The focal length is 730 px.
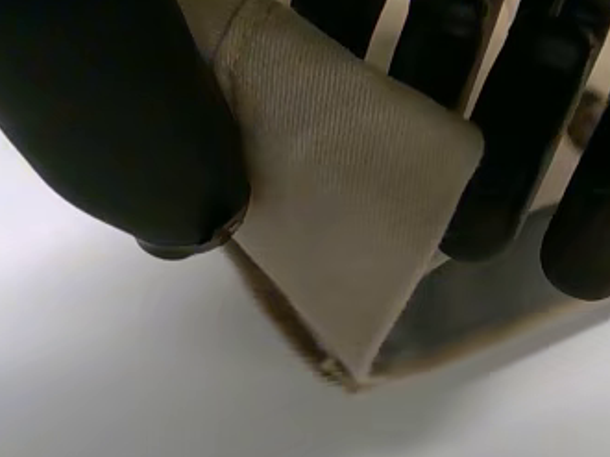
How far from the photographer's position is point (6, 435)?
0.564ft

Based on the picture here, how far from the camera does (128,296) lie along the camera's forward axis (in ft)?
0.63

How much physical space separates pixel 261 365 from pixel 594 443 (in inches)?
3.86

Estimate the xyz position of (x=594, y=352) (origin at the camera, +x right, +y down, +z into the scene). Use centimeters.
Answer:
(8.8, 3.7, 21.2)

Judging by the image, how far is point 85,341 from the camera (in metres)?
0.18

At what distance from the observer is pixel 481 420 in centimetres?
19.6

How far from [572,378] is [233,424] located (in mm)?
100

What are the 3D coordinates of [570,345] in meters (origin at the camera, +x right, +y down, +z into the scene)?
(0.080, 0.035, 0.211)

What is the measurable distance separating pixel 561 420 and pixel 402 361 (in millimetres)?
50

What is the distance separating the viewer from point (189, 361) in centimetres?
18.8

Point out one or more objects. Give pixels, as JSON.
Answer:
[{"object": "shorts", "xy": [335, 172]}]

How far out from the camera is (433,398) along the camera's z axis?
19.6cm

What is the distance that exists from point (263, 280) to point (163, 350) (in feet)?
0.11

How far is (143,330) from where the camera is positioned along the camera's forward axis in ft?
0.62

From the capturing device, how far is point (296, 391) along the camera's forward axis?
0.621 feet
